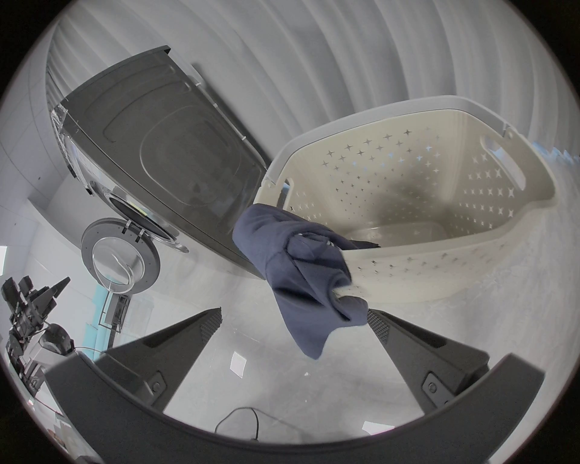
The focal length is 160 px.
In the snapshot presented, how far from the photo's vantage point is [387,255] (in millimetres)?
131

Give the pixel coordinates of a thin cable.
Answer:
(257,422)

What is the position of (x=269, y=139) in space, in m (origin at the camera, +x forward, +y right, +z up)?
(0.652, -0.092, 0.417)

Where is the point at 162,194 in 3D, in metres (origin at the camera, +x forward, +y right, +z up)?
(0.299, -0.294, 0.086)

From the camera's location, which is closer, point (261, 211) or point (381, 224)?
point (261, 211)

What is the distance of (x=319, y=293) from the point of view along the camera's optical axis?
115 mm

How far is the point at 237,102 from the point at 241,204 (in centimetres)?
44.0

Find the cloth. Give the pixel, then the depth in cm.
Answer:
(291,259), 13.0 cm

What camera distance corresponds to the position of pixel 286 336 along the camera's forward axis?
43.2 cm

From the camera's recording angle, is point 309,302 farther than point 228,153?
No

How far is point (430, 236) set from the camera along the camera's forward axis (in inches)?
14.00

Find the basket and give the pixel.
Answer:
(387,118)

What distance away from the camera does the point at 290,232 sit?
0.470 feet

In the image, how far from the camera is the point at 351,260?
14.6 centimetres

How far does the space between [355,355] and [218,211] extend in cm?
53.3

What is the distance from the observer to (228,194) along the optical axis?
0.458 meters

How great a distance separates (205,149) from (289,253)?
43.7 centimetres

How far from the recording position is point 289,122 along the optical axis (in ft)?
1.980

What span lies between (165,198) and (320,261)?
37.5 centimetres

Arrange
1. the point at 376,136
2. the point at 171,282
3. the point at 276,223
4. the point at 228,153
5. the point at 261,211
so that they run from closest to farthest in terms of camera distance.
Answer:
the point at 276,223 → the point at 261,211 → the point at 376,136 → the point at 228,153 → the point at 171,282
